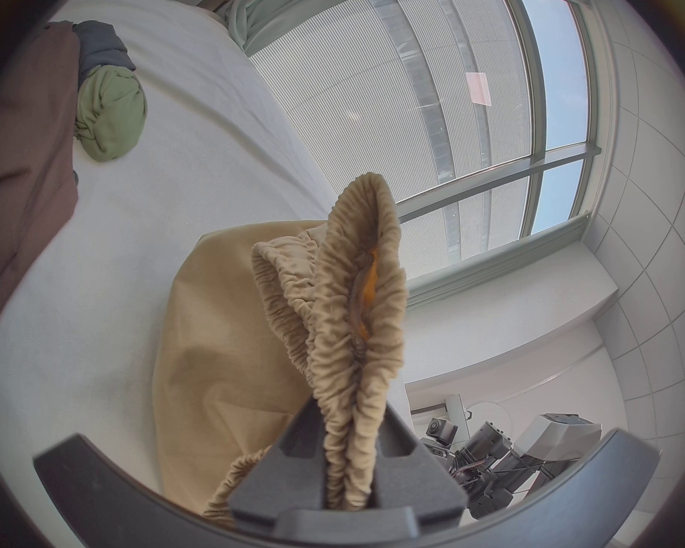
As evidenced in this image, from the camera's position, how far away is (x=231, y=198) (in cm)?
28.3

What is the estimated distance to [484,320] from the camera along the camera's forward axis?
1663mm

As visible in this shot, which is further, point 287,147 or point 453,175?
point 453,175

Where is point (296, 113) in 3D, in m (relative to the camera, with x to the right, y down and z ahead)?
(-0.254, -0.884, 0.882)

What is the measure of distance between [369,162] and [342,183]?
222 mm

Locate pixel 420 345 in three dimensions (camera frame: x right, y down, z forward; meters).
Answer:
(0.800, 0.727, 1.840)

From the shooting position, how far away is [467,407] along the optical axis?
177.9cm

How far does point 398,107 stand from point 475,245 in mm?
1339

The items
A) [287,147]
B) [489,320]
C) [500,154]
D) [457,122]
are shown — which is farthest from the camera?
[489,320]

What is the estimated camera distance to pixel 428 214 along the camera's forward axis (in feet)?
4.434

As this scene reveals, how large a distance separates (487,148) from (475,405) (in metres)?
2.593

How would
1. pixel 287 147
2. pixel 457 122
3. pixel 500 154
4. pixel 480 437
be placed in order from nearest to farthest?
pixel 480 437 → pixel 287 147 → pixel 457 122 → pixel 500 154

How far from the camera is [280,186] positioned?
1.496ft

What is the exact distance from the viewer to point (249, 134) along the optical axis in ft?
1.260

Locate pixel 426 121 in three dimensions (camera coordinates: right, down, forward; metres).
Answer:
(0.507, -0.926, 0.951)

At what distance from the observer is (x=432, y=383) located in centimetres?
189.2

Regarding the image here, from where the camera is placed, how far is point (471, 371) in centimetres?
176.8

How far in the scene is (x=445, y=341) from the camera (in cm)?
174.8

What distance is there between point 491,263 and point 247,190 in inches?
82.28

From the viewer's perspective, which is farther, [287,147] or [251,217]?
[287,147]

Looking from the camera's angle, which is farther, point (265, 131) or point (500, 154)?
point (500, 154)

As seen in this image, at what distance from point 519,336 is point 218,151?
7.813 feet

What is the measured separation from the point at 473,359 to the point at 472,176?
1599mm
